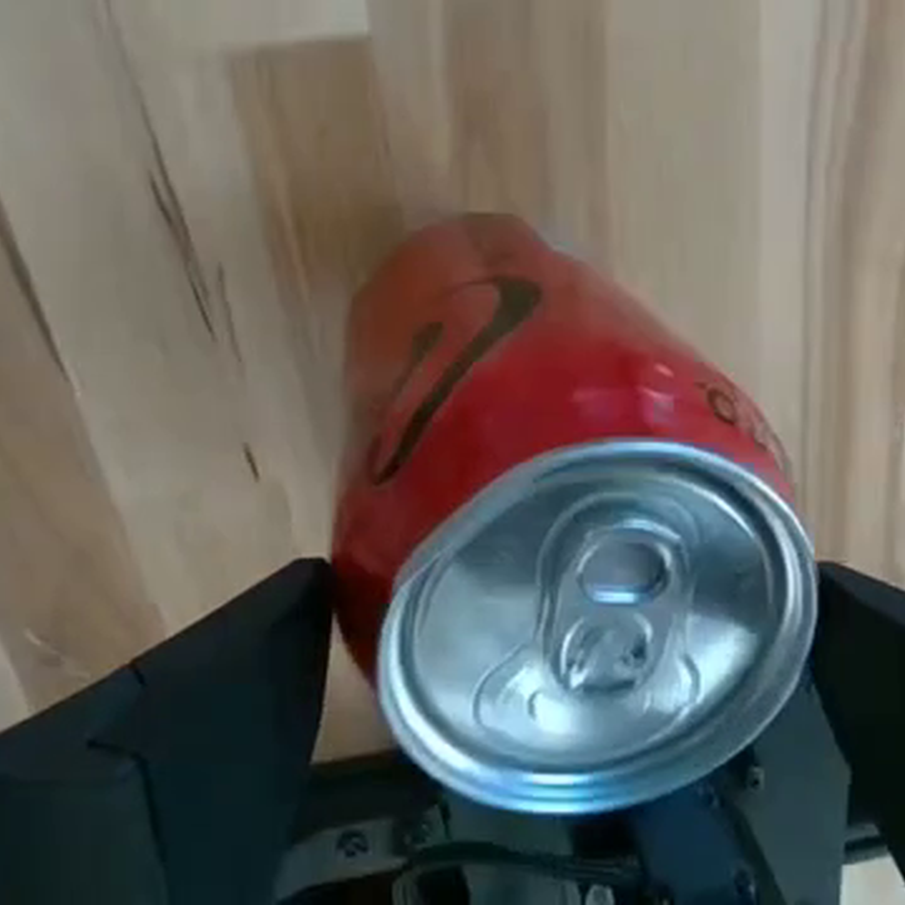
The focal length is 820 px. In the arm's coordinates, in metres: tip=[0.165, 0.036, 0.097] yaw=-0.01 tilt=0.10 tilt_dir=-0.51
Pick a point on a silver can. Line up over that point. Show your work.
Silver can: at (602, 614)
Going straight down, the gripper lands at: (587, 593)
Offset right in the image ≈ -0.001 m
Offset up in the image ≈ 0.007 m, ignoring height (the point only appears below the landing spot because of the viewpoint)
Image right, in the arm's axes = (cos(yaw), sin(yaw)) = (cos(-0.01), sin(-0.01)) = (1.000, -0.010)
Image up, in the arm's axes = (-sin(yaw), cos(yaw)) = (0.010, 1.000)
Move = offset right * image right + offset up * image up = -0.001 * (1.000, -0.010) + 0.007 * (0.010, 1.000) = (-0.001, 0.007) m
Goal = tip + move = (0.165, 0.036) + (-0.001, 0.007) = (0.164, 0.043) m
Distance to move = sqrt((-0.001)^2 + 0.007^2) = 0.007 m
Lined up before moving (within 0.02 m)? 0.007 < 0.02, so yes
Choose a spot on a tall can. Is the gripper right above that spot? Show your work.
Tall can: at (574, 549)
Going straight down, the gripper lands at: (587, 593)
Offset right in the image ≈ -0.005 m
Offset up in the image ≈ 0.016 m
Image right, in the arm's axes = (cos(yaw), sin(yaw)) = (cos(-0.01), sin(-0.01)) = (1.000, -0.010)
Image up, in the arm's axes = (-sin(yaw), cos(yaw)) = (0.010, 1.000)
Move = offset right * image right + offset up * image up = -0.005 * (1.000, -0.010) + 0.016 * (0.010, 1.000) = (-0.005, 0.016) m
Goal = tip + move = (0.165, 0.036) + (-0.005, 0.016) = (0.160, 0.052) m
Distance to move = sqrt((-0.005)^2 + 0.016^2) = 0.017 m
Lined up (within 0.02 m)? 0.017 < 0.02, so yes
